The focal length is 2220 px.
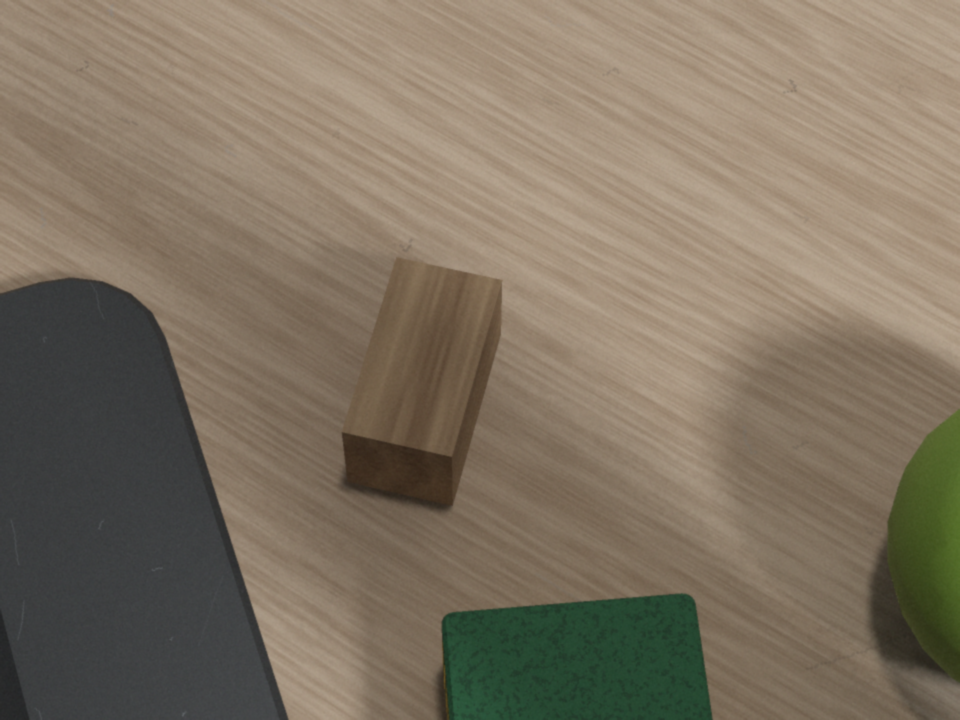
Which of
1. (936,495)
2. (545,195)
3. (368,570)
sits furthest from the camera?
(545,195)

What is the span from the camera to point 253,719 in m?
0.49

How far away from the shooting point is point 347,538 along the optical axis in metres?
0.53

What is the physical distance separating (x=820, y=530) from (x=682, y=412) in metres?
0.04

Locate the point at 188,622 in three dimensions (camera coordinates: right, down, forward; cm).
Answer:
(-6.6, 6.0, 50.4)

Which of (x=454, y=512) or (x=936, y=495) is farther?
(x=454, y=512)

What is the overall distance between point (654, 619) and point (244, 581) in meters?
0.10

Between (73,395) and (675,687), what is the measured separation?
162 mm

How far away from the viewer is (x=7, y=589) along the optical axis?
1.667 ft

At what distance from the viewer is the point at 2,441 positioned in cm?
52.6

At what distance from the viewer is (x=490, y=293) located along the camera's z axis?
1.729 ft

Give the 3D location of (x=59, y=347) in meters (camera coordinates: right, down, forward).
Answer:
(-0.102, -0.003, 0.539)

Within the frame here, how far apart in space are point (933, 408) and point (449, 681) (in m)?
0.15

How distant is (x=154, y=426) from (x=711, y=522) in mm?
135

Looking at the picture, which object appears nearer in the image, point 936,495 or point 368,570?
point 936,495

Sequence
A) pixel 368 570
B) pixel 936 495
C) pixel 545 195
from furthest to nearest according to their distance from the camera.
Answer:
pixel 545 195
pixel 368 570
pixel 936 495

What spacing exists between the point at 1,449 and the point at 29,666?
0.183 feet

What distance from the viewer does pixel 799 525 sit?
20.76 inches

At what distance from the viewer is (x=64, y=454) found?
525mm

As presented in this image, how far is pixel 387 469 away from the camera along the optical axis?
521 mm

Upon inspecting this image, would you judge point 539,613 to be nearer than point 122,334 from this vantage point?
Yes

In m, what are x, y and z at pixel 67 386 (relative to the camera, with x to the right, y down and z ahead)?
(-0.099, 0.006, 0.533)

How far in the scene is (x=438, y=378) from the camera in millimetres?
516
